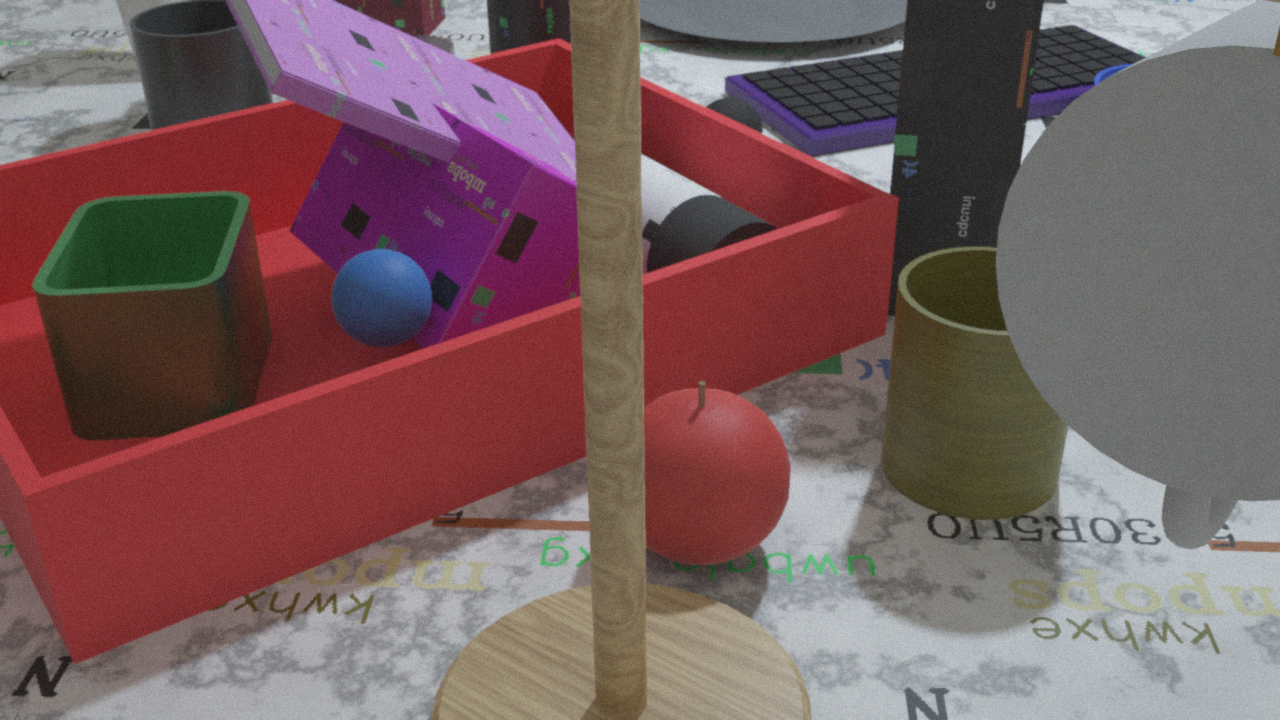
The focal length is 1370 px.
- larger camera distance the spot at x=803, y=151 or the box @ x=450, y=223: spot at x=803, y=151
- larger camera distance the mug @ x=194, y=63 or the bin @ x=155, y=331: mug
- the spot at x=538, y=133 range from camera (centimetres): 71.2
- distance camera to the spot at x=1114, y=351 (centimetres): 28.3
